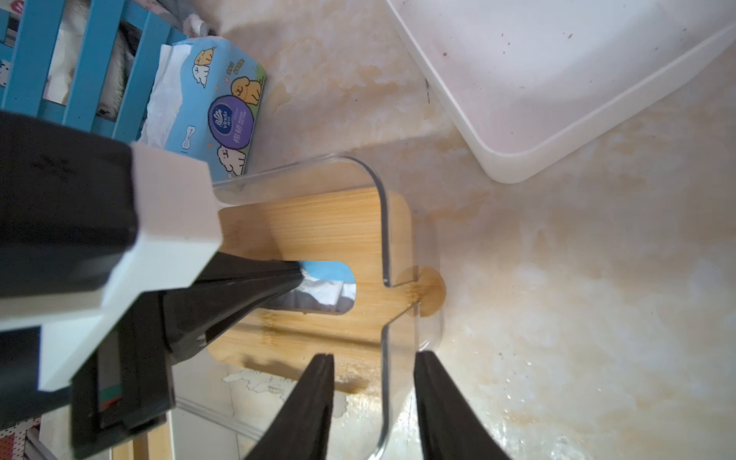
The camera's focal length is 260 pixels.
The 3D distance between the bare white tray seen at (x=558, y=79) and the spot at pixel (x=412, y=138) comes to 101 millimeters.
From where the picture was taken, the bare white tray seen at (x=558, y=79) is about 168 millimeters away.
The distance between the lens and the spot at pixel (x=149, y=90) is 320 millimeters.
